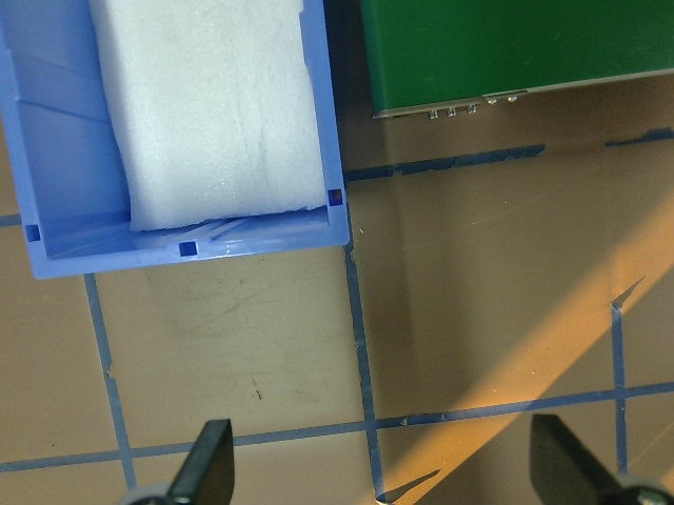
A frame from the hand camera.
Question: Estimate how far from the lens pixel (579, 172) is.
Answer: approx. 16.9 in

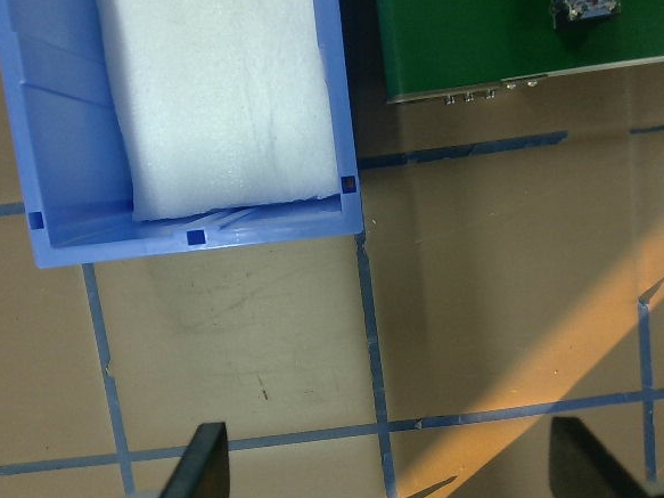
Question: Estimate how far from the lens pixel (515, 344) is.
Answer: approx. 18.1 in

